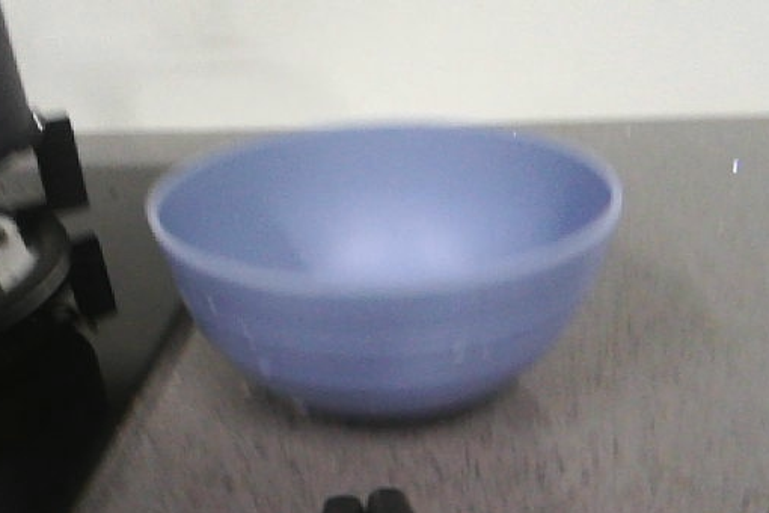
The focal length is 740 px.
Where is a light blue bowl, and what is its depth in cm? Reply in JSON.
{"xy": [392, 233], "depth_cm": 31.6}
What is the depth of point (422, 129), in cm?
30.2
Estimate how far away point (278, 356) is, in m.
0.20
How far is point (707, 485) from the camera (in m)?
0.22
